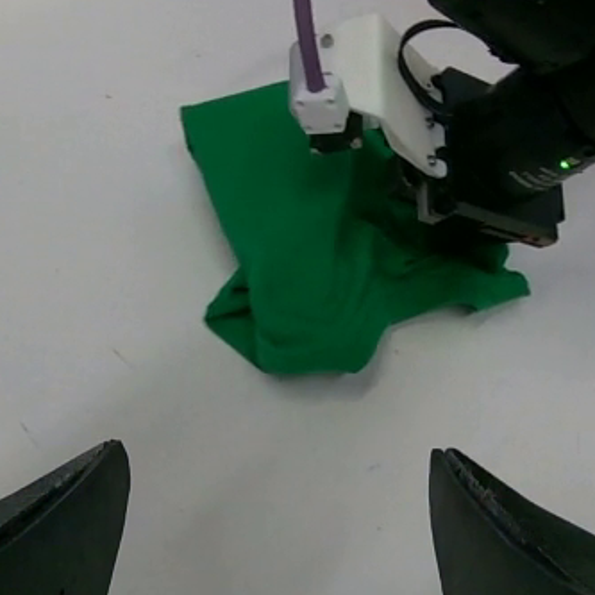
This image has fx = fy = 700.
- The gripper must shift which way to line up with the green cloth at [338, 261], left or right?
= right
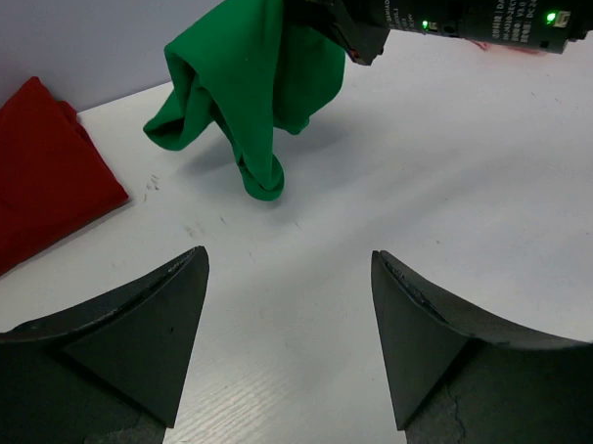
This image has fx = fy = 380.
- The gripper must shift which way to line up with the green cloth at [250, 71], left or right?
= left
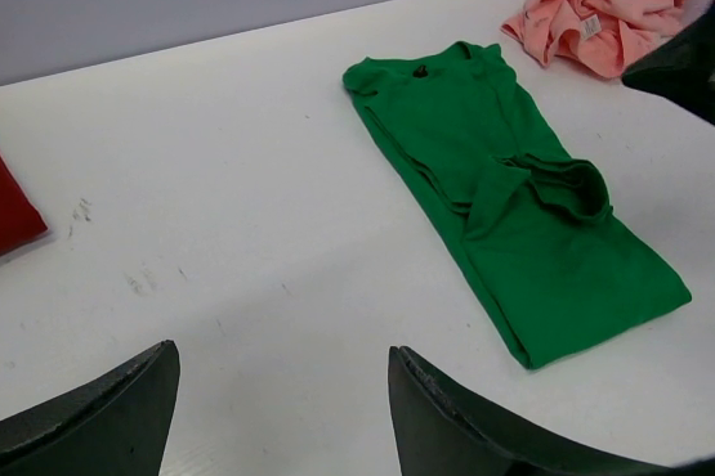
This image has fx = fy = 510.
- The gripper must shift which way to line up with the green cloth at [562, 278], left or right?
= right
